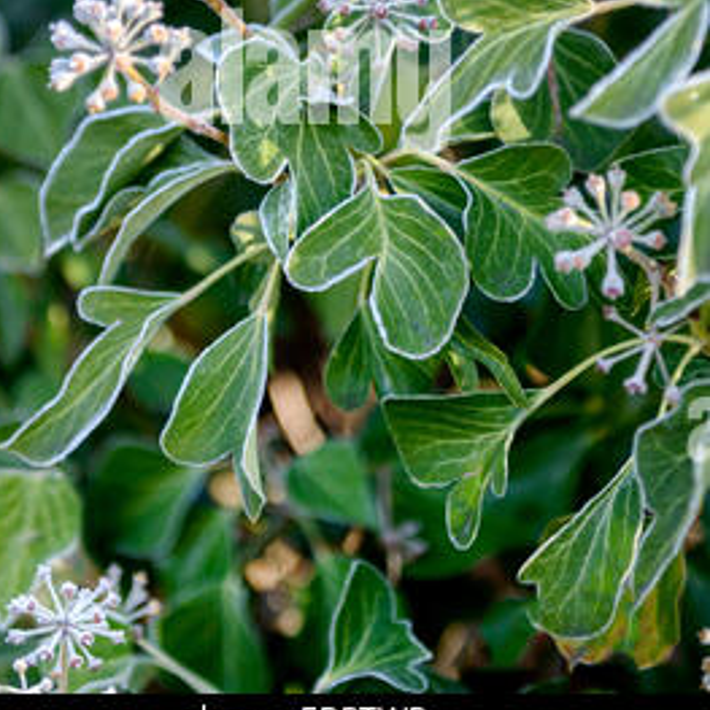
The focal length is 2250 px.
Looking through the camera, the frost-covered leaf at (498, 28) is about 529mm away.
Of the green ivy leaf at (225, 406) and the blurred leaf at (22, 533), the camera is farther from the blurred leaf.
